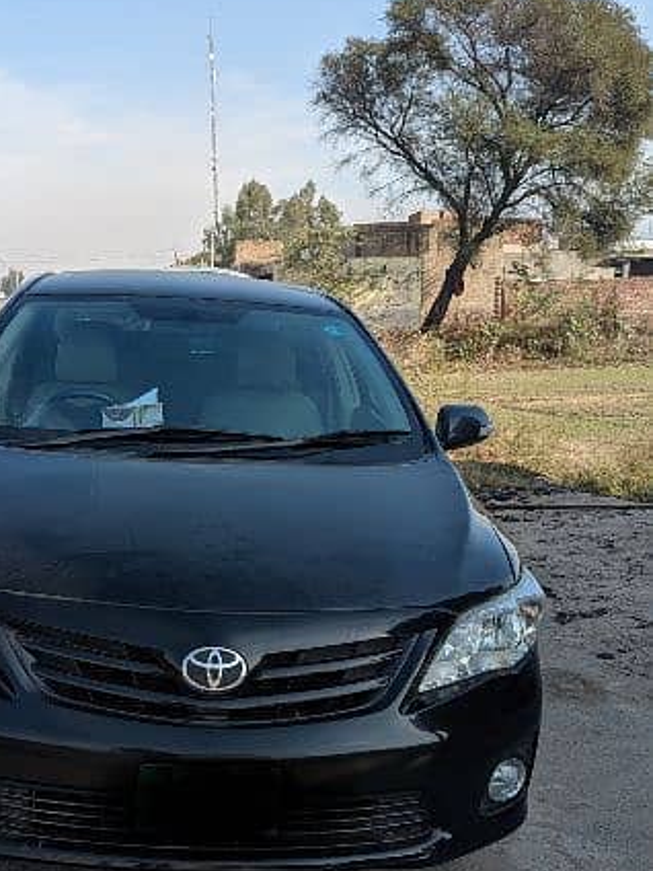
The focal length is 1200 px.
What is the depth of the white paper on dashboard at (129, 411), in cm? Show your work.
Edge pixels: (102, 424), (163, 405)
Actual size ≈ 19.9 cm
Size in the image = √((163 − 102)² + (424 − 405)²) = 64 px
Depth = focal length × actual size / size in the image = 1200 × 19.9 / 64 = 373.1 cm
